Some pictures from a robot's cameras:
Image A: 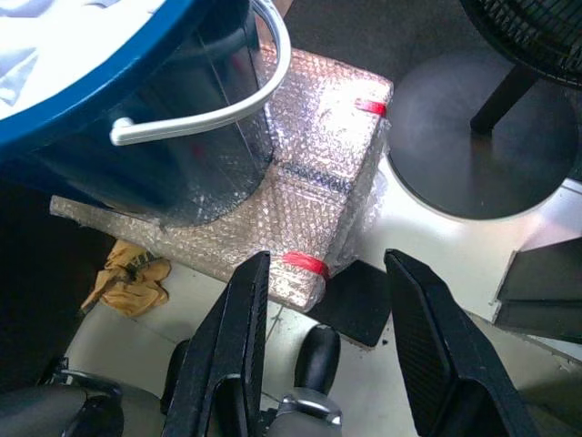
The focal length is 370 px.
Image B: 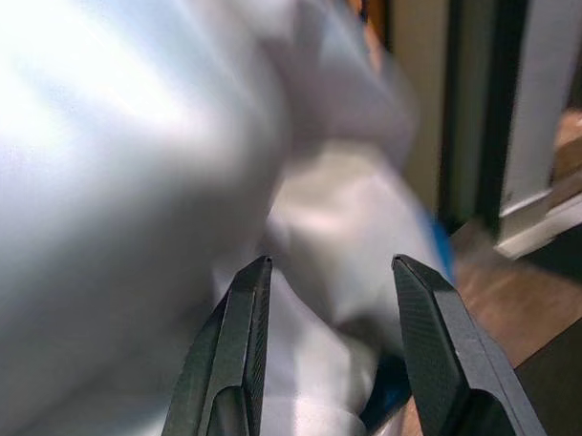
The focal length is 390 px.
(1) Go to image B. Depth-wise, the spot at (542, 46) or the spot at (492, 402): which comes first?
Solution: The nearer one is the spot at (492, 402).
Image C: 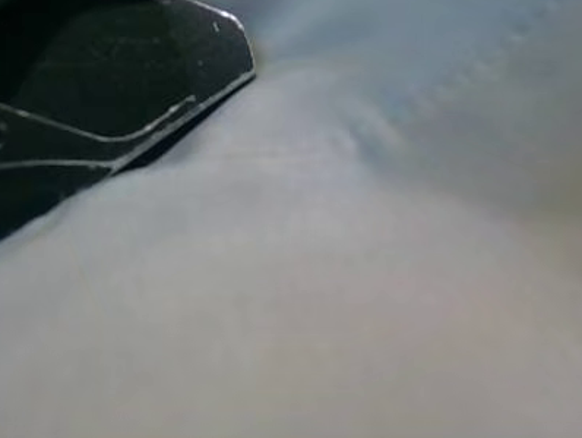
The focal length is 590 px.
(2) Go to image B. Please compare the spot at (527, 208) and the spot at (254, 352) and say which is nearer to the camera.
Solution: The spot at (254, 352) is in front.
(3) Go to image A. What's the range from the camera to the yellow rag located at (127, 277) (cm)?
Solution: Estimated at 77.2 cm.
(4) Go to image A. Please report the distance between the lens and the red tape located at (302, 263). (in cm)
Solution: 47.0 cm or so.
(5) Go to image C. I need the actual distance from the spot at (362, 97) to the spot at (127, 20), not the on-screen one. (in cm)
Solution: roughly 2.7 cm
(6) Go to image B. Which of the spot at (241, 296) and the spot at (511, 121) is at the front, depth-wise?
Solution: Closer: the spot at (241, 296)
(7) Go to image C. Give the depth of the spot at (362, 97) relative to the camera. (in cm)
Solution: 6.9 cm.
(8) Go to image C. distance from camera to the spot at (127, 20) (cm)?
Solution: Around 6.2 cm.
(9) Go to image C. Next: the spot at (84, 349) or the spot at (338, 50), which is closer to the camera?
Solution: That's the spot at (84, 349).
